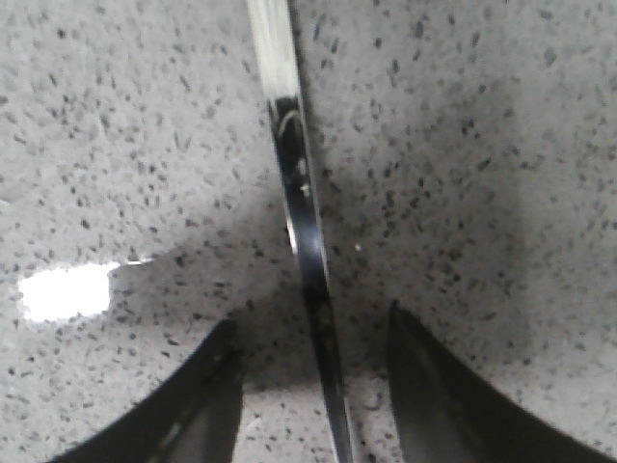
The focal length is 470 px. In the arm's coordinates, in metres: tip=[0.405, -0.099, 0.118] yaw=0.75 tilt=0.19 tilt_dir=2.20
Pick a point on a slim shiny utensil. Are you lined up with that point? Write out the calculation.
Slim shiny utensil: at (271, 23)
Where the gripper would land: (316, 339)
Gap right in the image ≈ -0.009 m
Gap up in the image ≈ 0.077 m
Image right, in the arm's axes = (cos(yaw), sin(yaw)) = (cos(0.75), sin(0.75)) = (0.732, 0.682)
Image up, in the arm's axes = (-sin(yaw), cos(yaw)) = (-0.682, 0.732)
Move = gap right × image right + gap up × image up = -0.009 × (0.732, 0.682) + 0.077 × (-0.682, 0.732) = (-0.059, 0.050) m
Goal = tip + move = (0.405, -0.099) + (-0.059, 0.050) = (0.346, -0.049) m
Length of the move = √((-0.059)² + 0.050²) = 0.077 m
Lined up (within 0.02 m)? 0.077 ≥ 0.02, so no
